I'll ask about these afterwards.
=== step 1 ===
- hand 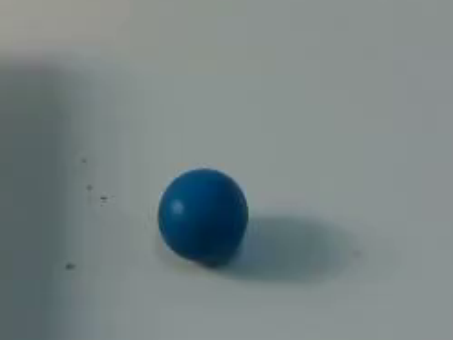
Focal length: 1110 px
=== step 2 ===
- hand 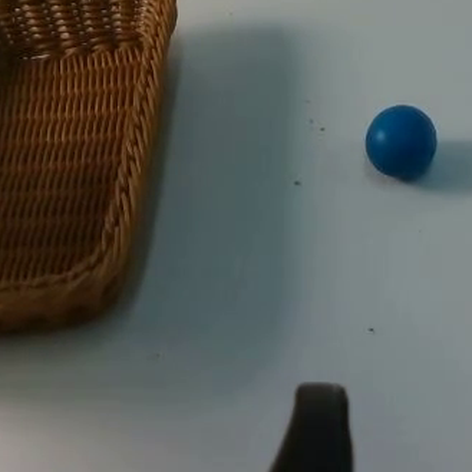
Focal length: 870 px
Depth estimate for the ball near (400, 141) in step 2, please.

50.9 cm

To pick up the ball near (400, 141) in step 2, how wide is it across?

4.1 cm

